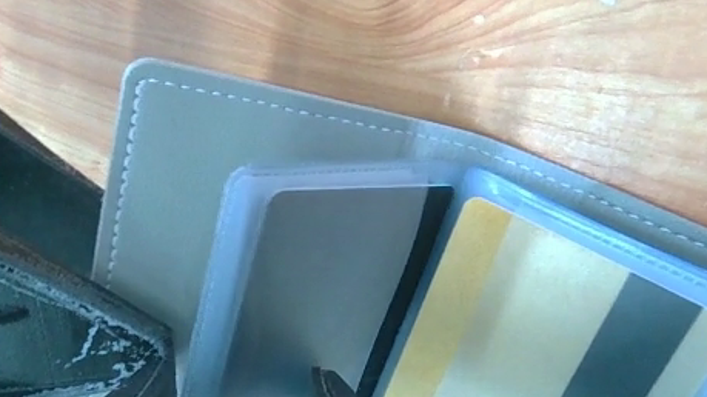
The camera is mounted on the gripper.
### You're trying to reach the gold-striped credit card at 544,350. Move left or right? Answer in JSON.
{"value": "right"}

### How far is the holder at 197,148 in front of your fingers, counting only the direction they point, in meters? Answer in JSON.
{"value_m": 0.024}

